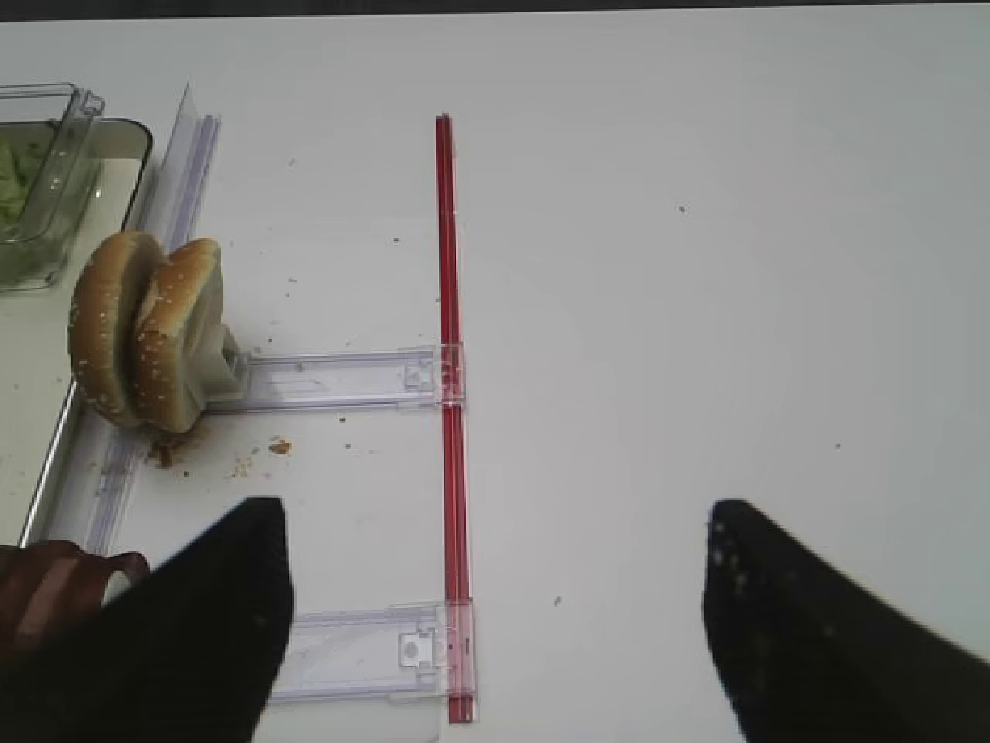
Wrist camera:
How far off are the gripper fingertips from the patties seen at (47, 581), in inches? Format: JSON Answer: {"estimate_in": 8.1}
